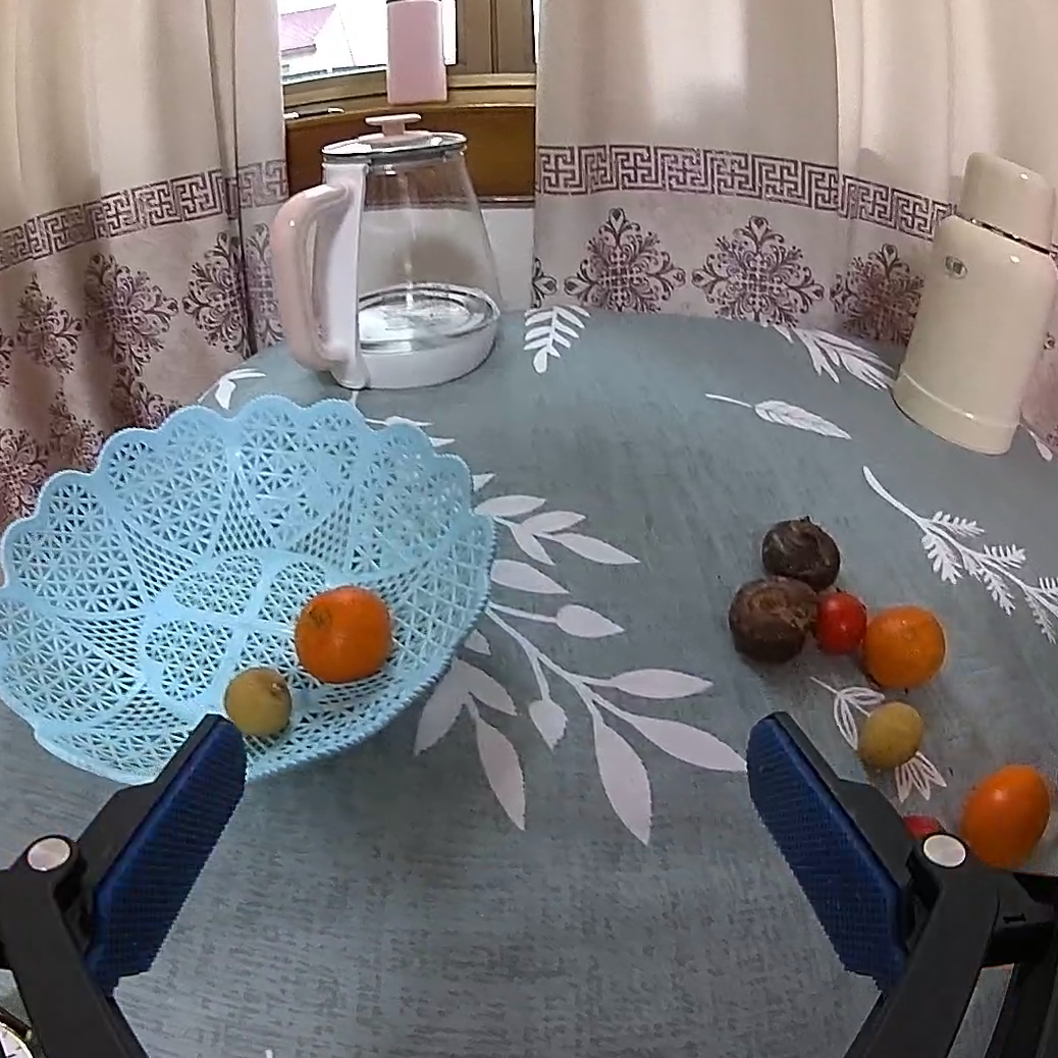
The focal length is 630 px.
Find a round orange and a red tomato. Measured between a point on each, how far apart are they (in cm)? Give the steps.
Round orange: at (341, 634), depth ≈ 22.8 cm
Red tomato: at (840, 625), depth ≈ 24.5 cm
Difference across the image ≈ 20.9 cm
Depth difference = 24.5 - 22.8 = 1.7 cm
Distance = √(difference across the image² + depth difference²) = √(20.9² + 1.7²) = 21.0 cm
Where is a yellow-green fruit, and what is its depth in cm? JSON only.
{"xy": [256, 698], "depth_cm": 21.3}
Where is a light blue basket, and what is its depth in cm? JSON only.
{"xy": [166, 570], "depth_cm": 28.6}
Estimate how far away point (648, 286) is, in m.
0.626
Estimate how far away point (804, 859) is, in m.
0.082
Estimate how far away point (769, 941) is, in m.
0.157
